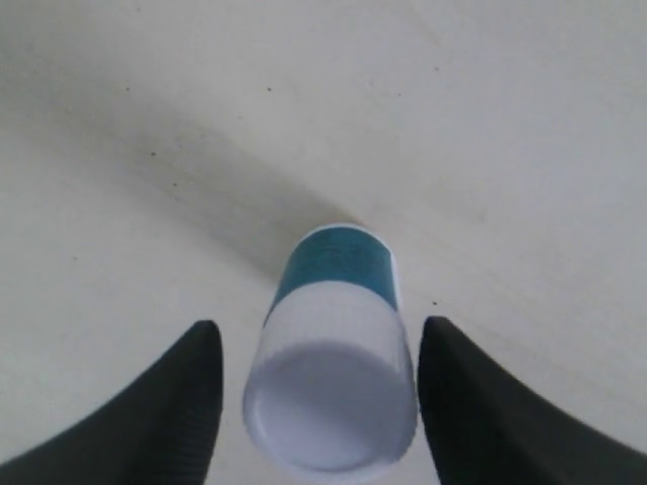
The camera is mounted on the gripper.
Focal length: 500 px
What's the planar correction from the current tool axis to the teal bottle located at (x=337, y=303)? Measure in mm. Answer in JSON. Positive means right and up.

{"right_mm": 4, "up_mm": 16}

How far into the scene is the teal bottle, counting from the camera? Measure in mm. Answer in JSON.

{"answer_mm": 110}

